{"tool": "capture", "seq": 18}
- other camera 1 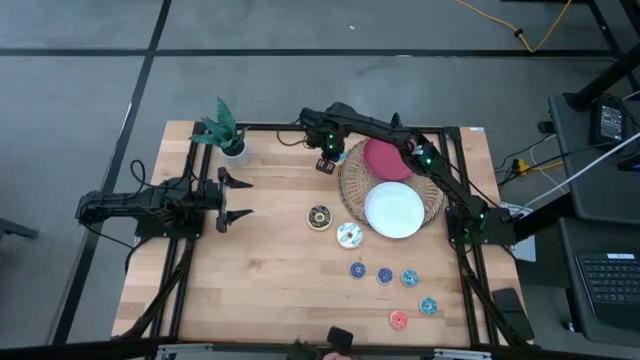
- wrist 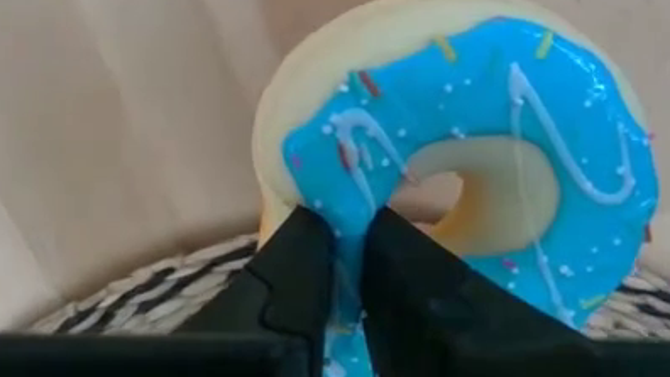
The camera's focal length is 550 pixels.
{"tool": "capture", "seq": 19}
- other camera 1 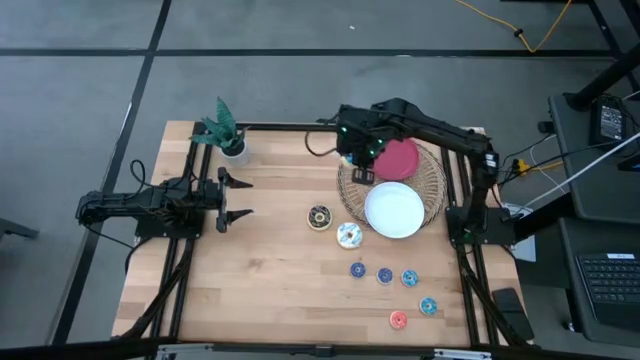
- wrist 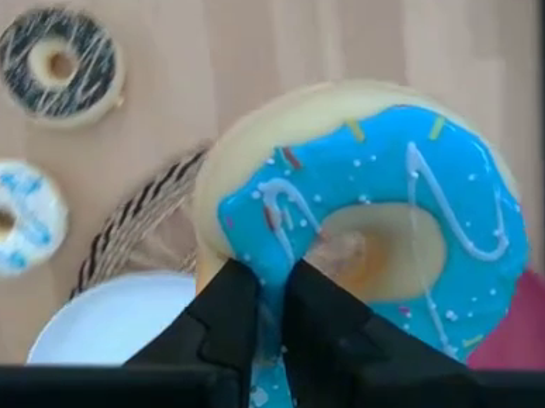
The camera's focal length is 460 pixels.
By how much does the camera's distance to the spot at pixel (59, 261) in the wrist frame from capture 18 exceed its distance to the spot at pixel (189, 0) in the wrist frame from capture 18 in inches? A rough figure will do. roughly 1 inch
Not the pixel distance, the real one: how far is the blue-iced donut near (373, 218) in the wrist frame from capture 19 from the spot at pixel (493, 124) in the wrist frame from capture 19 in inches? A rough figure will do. roughly 12 inches
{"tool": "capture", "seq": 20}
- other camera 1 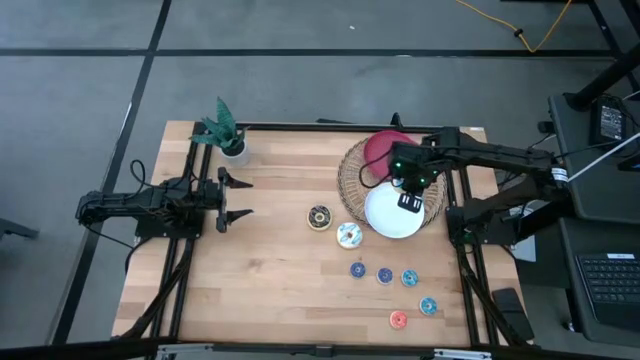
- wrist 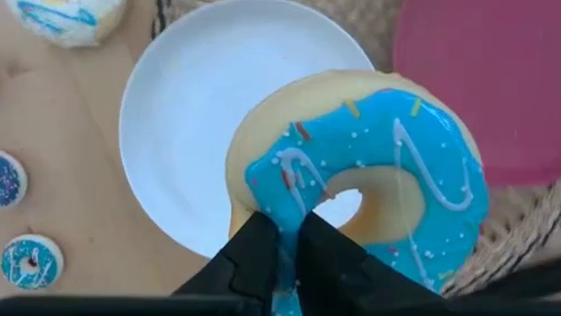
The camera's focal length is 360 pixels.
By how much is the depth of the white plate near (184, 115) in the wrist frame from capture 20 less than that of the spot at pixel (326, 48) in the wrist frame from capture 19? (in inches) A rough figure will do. 3 inches
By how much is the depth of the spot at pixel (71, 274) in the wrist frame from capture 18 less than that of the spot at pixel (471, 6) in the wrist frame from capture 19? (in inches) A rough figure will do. 7 inches
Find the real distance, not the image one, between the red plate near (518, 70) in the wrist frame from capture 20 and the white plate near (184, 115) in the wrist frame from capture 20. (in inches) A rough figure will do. roughly 10 inches
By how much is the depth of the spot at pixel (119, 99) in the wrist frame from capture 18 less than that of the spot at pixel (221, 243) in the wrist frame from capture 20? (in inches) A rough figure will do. 5 inches
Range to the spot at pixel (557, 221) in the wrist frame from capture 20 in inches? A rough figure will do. roughly 13 inches
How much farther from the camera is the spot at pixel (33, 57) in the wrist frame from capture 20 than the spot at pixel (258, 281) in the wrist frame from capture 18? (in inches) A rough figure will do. 7 inches
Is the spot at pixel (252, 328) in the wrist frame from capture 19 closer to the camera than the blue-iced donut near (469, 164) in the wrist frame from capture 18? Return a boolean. true
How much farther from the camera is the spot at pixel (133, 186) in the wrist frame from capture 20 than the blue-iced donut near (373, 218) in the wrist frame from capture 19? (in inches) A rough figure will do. 6 inches
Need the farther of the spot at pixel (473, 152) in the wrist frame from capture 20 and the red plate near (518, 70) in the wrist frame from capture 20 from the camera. the red plate near (518, 70) in the wrist frame from capture 20
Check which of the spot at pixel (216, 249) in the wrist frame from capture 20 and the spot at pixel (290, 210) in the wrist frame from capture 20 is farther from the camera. the spot at pixel (216, 249) in the wrist frame from capture 20
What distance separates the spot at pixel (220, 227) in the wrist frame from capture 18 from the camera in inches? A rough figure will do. roughly 7 inches
